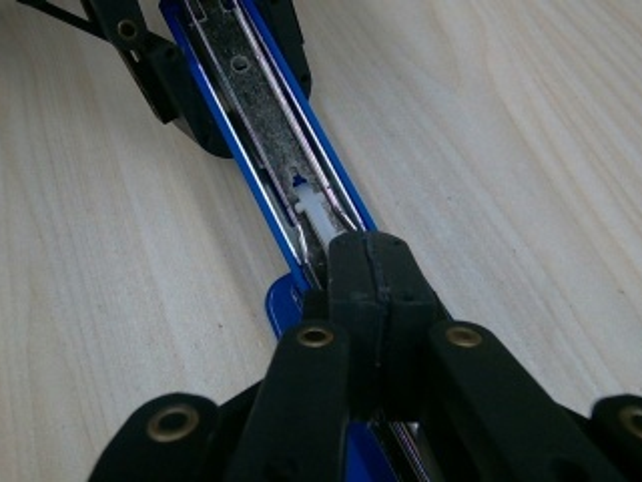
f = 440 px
Between the surface at (602, 105) and the surface at (51, 332), the one lying at greater depth is the surface at (602, 105).
The surface at (143, 344) has a depth from the camera of 140 millimeters.
Of the surface at (1, 133) and the surface at (630, 368), the more remote from the camera is the surface at (1, 133).
